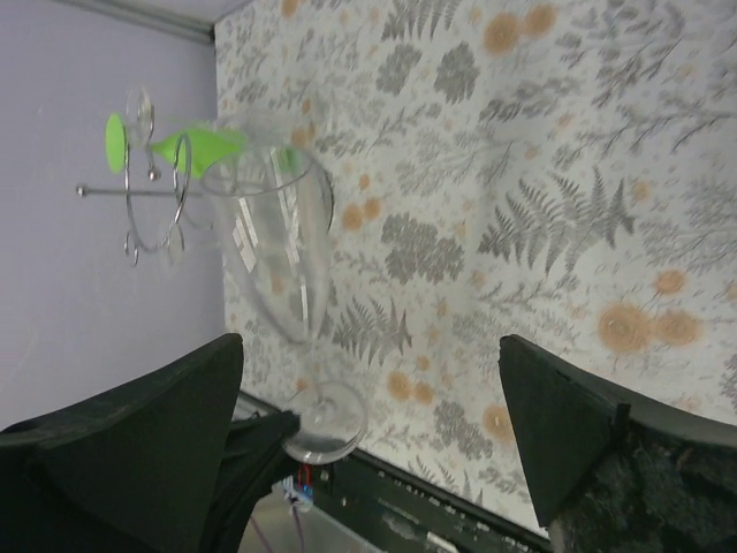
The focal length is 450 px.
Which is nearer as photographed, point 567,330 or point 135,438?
point 135,438

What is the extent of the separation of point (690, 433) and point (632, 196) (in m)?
0.386

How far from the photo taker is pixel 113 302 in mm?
831

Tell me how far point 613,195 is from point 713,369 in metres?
0.165

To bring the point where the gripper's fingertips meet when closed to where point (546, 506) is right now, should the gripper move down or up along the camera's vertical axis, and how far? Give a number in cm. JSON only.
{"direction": "down", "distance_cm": 3.5}

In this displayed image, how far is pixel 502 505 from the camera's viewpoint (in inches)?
19.97

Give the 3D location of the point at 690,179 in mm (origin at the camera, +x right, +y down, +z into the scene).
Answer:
(257, -83, 360)

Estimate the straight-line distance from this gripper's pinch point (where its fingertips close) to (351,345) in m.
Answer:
0.516

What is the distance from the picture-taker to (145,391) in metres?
0.092

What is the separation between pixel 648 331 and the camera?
0.390m

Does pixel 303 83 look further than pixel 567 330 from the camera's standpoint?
Yes

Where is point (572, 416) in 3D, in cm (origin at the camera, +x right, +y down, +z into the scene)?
(4.1, 2.8, 9.3)

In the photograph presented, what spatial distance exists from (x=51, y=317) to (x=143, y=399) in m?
0.847

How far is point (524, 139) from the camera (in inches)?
17.81

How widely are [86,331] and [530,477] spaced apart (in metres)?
0.885

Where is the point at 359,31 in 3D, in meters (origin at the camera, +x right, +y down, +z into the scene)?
(-0.017, -0.331, 0.593)

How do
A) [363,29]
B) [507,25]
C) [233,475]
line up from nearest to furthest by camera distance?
[233,475] → [507,25] → [363,29]

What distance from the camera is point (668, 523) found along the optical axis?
66 millimetres

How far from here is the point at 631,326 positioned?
1.310ft

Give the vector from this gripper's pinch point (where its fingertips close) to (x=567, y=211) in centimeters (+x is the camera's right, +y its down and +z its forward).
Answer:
(18.7, -8.6, 28.0)

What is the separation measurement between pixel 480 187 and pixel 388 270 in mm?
168

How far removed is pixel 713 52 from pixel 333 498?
721mm

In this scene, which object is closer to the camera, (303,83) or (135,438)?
(135,438)

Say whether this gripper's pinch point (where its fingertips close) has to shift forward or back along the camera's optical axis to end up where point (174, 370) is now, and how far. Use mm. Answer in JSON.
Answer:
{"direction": "back", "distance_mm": 45}

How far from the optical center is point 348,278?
25.61 inches

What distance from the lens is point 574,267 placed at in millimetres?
430

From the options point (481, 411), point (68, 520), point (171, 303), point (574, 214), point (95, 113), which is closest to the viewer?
point (68, 520)
